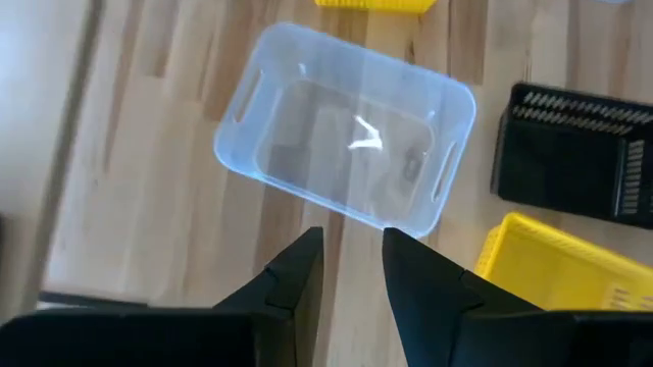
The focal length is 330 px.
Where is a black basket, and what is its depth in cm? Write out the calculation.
Location: (572, 167)
Opposite edges: (569, 212), (591, 96)
Apparent size = sqrt((591 - 569)^2 + (212 - 96)^2) = 118 px
Physical size: about 11.6 cm
Depth = focal length * physical size / apparent size = 330 * 11.6 / 118 = 32.4 cm
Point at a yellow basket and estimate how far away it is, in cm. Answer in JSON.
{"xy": [554, 269], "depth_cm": 33.1}
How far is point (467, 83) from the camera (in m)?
0.362
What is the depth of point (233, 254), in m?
0.349
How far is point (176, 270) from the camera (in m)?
0.350
